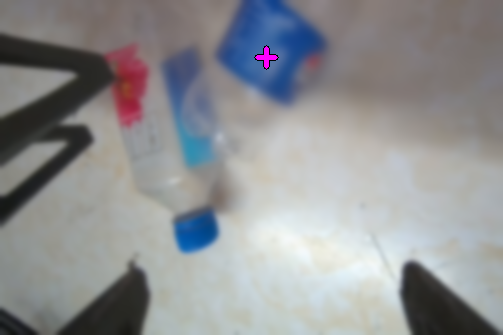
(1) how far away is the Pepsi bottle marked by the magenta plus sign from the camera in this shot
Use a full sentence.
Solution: The z-distance from the camera to the Pepsi bottle marked by the magenta plus sign is 0.136 m.
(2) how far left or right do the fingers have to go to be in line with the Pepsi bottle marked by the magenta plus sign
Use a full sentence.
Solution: Laterally, the Pepsi bottle marked by the magenta plus sign lies away from the gripper tips by 0.002 m left.
